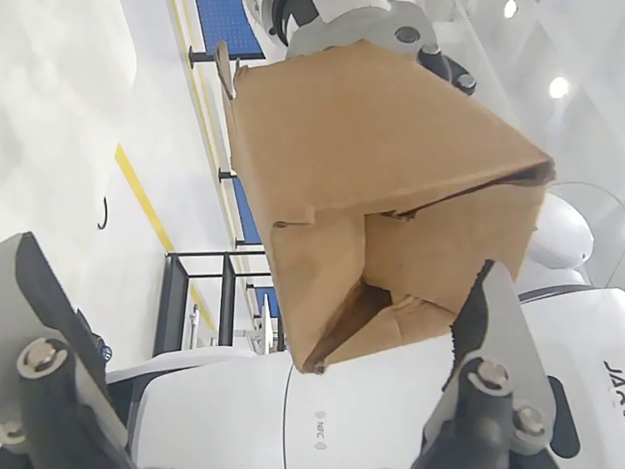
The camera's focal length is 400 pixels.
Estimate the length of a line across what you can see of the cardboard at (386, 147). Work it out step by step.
Actual size: about 12.7 cm
Opposite edges: (357, 44), (441, 334)
Size in pixels = sqrt((441 - 357)^2 + (334 - 44)^2) = 302 px
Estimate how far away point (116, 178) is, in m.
1.89
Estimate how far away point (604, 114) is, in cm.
405.1
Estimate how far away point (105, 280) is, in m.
1.76
